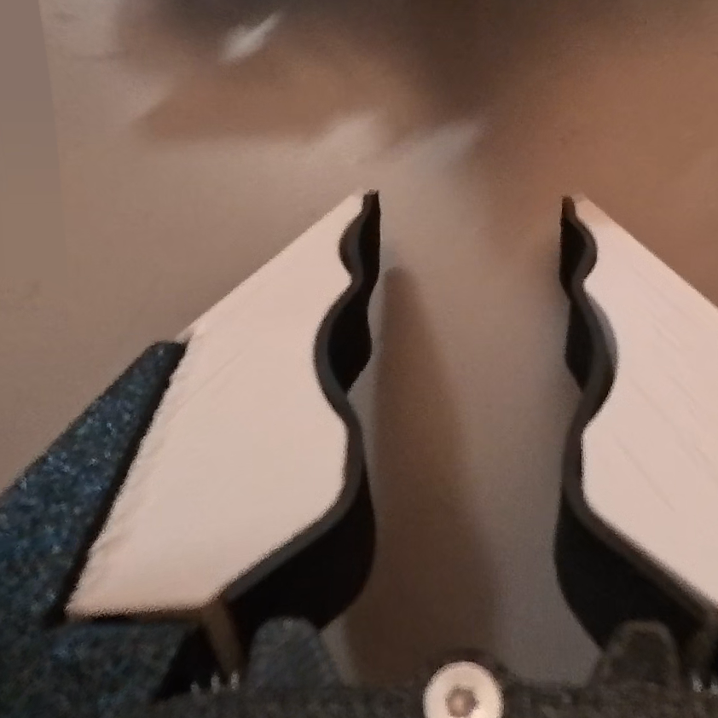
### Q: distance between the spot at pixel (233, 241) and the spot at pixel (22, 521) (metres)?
~0.10 metres

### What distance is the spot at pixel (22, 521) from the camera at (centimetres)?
~8 centimetres

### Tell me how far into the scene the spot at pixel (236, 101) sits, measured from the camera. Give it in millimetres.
~179 millimetres

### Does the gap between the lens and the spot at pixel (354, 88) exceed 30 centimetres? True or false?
false

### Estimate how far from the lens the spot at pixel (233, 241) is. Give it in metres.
~0.17 metres

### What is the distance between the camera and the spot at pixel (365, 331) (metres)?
~0.12 metres

